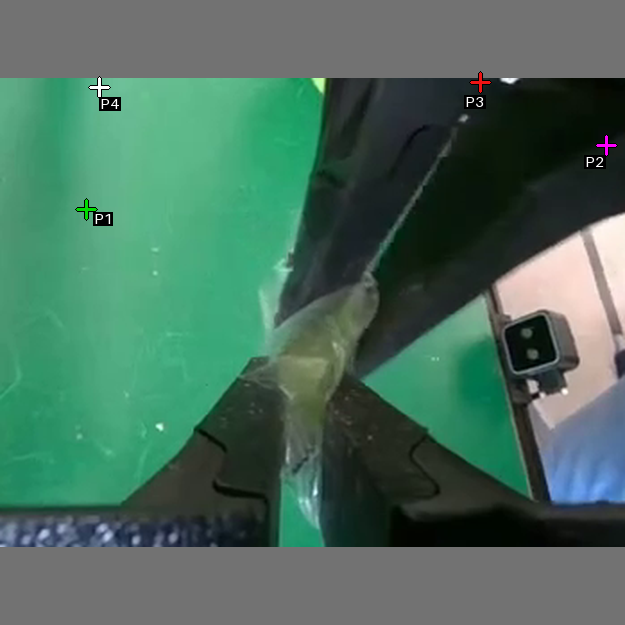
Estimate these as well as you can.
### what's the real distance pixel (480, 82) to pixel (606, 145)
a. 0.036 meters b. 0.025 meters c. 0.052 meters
b. 0.025 meters

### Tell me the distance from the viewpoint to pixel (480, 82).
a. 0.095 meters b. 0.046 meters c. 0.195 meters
a. 0.095 meters

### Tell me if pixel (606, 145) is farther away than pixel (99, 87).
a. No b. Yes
a. No

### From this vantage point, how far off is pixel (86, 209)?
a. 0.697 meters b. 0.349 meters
b. 0.349 meters

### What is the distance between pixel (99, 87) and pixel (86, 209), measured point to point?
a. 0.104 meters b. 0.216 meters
a. 0.104 meters

